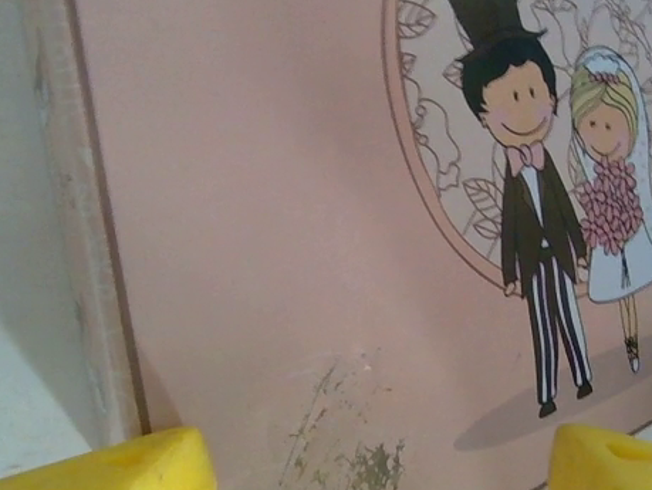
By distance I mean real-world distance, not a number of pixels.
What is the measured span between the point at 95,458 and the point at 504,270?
90 millimetres

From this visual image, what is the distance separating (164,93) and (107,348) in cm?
4.2

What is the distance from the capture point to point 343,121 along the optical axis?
10.7 centimetres

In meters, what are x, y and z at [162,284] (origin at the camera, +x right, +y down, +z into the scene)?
(-0.026, 0.006, 0.091)

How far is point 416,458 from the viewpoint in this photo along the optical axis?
0.11 metres

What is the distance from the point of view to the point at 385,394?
0.11 m

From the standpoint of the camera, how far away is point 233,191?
0.10m

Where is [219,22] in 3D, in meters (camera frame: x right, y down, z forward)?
(-0.018, -0.038, 0.095)

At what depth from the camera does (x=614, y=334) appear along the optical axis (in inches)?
5.61

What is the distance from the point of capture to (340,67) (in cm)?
10.7

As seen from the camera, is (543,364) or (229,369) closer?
(229,369)

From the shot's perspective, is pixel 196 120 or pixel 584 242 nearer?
pixel 196 120

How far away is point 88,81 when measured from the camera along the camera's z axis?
0.284ft

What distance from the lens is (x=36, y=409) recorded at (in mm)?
159

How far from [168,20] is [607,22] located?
116 millimetres

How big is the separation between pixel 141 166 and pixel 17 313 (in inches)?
3.64

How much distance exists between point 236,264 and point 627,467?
0.07m

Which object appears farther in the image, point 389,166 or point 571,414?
point 571,414

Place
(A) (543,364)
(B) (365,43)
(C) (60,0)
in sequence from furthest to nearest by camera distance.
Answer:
1. (A) (543,364)
2. (B) (365,43)
3. (C) (60,0)

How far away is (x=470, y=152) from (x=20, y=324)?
128 millimetres

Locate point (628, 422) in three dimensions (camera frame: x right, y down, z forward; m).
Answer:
(0.080, 0.047, 0.142)

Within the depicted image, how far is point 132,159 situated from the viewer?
0.292 feet

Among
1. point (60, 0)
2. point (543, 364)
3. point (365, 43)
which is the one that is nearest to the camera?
point (60, 0)
